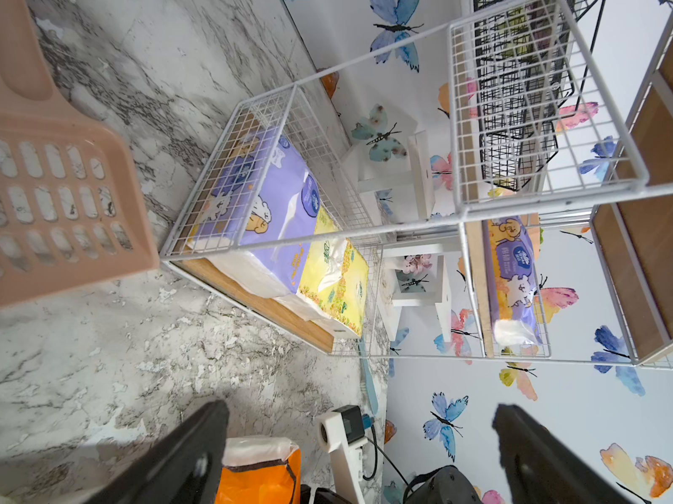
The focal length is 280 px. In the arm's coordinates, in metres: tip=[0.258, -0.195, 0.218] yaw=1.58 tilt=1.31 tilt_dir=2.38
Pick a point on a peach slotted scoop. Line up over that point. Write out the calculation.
Peach slotted scoop: at (52, 232)
Spot straight below the gripper: (36, 389)
Error right in the image: about -0.016 m (as if seen from straight overhead; perspective puts the point's pixel right of the landing spot)
Error up in the image: about 0.085 m
Image right, in the arm's axes = (cos(yaw), sin(yaw)) = (cos(1.58), sin(1.58)) = (-0.009, 1.000)
Image up, in the arm's axes = (-sin(yaw), cos(yaw)) = (-1.000, -0.009)
Move = error right * image right + error up * image up = -0.016 * (-0.009, 1.000) + 0.085 * (-1.000, -0.009) = (-0.085, -0.017) m
New position = tip + move = (0.258, -0.195) + (-0.085, -0.017) = (0.173, -0.212) m
Distance to move = sqrt((-0.085)^2 + (-0.017)^2) = 0.087 m
Lined up already (within 0.02 m)? 0.087 >= 0.02, so no
